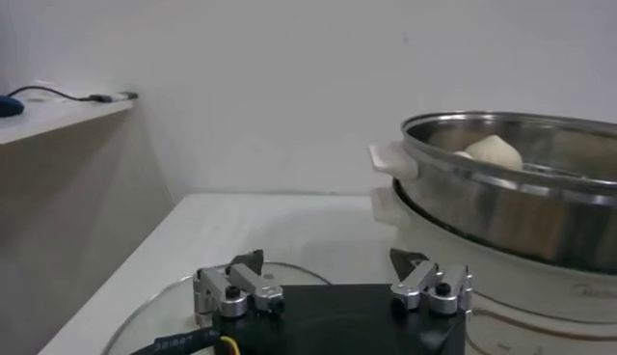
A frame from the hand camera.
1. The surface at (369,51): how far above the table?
11.8 inches.
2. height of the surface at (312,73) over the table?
10.2 inches.
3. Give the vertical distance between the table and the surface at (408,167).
7.5 inches.
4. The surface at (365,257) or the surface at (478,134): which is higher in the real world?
The surface at (478,134).
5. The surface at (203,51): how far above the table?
11.8 inches.
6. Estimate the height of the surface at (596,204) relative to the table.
8.0 inches.
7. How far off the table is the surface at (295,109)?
7.4 inches.
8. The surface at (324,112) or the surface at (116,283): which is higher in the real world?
The surface at (324,112).
